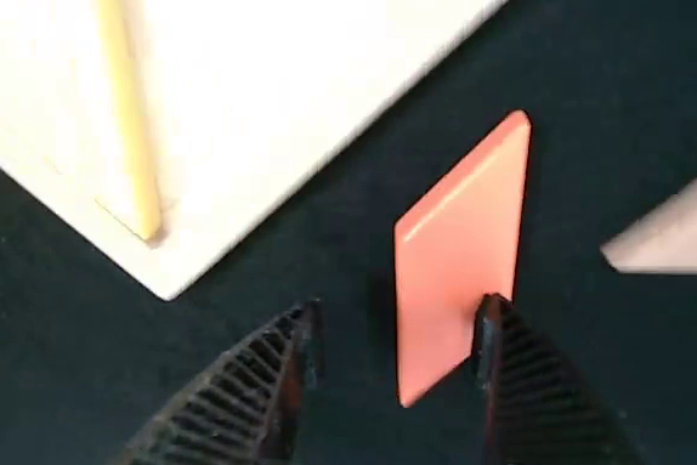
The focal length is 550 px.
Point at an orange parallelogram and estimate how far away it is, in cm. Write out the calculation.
Pixel: (457, 239)
Edges: (395, 251), (515, 264)
Size in pixels = sqrt((515 - 395)^2 + (264 - 251)^2) = 121 px
True size ≈ 2.8 cm
Distance = focal length * true size / size in pixels = 550 * 2.8 / 121 = 12.7 cm
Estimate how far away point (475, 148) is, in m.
0.12
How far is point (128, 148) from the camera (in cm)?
12.0
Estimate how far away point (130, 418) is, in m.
0.17
